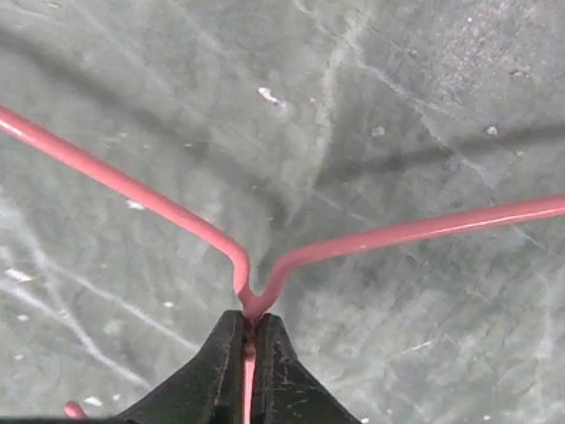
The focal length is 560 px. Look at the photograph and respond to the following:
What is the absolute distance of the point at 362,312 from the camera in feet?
0.543

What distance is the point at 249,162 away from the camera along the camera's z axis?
0.442ft

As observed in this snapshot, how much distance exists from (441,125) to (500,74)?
1.6cm

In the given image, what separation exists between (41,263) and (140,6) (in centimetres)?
8.3

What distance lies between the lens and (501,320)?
0.543 ft

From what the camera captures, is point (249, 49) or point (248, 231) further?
point (248, 231)

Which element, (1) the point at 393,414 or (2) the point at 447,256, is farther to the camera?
(1) the point at 393,414

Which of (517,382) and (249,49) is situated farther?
(517,382)

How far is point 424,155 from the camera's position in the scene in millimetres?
131

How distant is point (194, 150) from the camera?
0.133 metres

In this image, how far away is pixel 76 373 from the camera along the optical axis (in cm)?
19.4

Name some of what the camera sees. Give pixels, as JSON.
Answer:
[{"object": "hanger", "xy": [421, 229]}]

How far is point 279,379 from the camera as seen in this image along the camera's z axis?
9.9 cm

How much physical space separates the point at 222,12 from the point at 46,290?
102 millimetres

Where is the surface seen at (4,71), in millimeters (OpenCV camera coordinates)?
(-60, -30, 123)

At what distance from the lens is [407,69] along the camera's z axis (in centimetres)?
11.8

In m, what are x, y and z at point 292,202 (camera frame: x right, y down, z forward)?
(0.002, -0.002, 0.141)

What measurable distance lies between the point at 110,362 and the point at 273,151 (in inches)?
4.09
